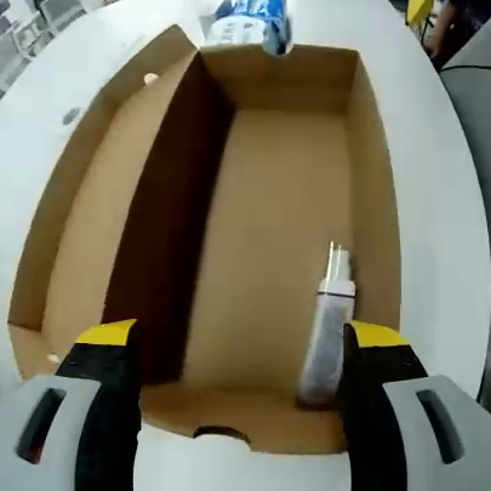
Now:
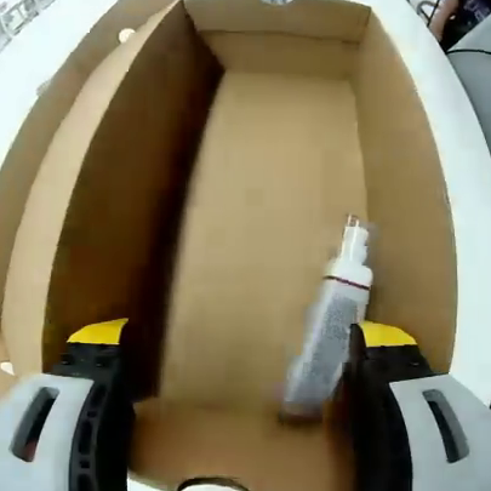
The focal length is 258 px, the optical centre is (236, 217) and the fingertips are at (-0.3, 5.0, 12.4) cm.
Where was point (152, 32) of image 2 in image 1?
[177, 85]
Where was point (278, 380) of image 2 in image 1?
[286, 366]
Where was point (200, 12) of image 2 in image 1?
[214, 63]
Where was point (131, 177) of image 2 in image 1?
[167, 206]
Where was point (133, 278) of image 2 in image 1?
[167, 283]
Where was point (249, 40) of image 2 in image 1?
[256, 82]
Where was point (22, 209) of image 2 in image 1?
[62, 227]
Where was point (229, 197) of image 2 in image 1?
[242, 219]
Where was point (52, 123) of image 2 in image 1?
[88, 151]
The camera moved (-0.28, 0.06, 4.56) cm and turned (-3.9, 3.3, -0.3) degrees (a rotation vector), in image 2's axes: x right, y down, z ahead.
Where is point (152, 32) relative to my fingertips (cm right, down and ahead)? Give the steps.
Match in image 1: (177, 85)
Lens distortion: too large to triangulate
Estimated depth: about 13.0 cm
Right of the camera: about -5.5 cm
Down from the camera: about -12.2 cm
Offset = (right, down, depth) - fingertips = (-5.5, -12.2, 13.0) - (-0.3, 5.0, 12.4) = (-5.2, -17.2, 0.6) cm
Between the fingers? no
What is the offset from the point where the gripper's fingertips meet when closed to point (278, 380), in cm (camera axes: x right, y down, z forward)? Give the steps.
Match in image 1: (286, 366)
Lens distortion: significant, but it mostly cancels in the depth
Corrected for the turn = (286, 366) rotated by (3.9, -3.3, 0.3) degrees = (269, 342)
Shift in y = 342 - 380 = -38 px
Pixels from centre = 342 - 217 = 125 px
Depth = (focal length * move down - pixels from centre * move ahead) / shift = (258 * 0.06 - 125 * 4.56) / (-38) = (15.48 - 570) / (-38) = -554.52 / (-38) = 14.6 cm
Right of the camera: about 2.8 cm
Down from the camera: about 10.9 cm
Offset = (right, down, depth) - fingertips = (2.8, 10.9, 14.6) - (-0.3, 5.0, 12.4) = (3.1, 5.9, 2.2) cm
Between the fingers? no
